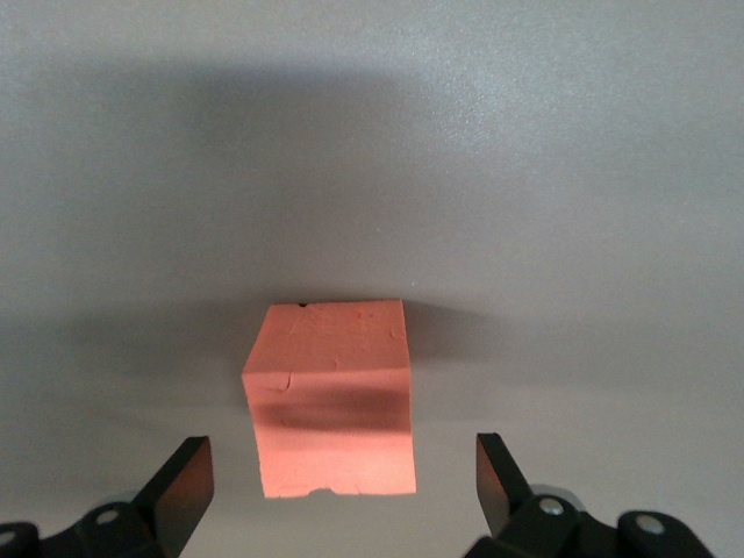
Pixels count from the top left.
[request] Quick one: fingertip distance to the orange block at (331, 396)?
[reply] around 1.8 cm
